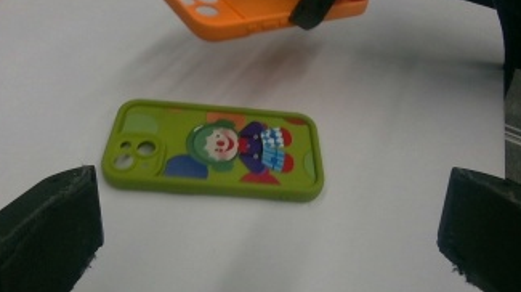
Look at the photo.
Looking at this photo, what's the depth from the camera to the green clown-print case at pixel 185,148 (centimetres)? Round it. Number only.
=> 25
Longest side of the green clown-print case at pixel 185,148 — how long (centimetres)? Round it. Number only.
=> 15
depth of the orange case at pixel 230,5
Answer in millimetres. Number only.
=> 251
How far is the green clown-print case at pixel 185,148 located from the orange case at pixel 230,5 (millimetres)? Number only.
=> 108
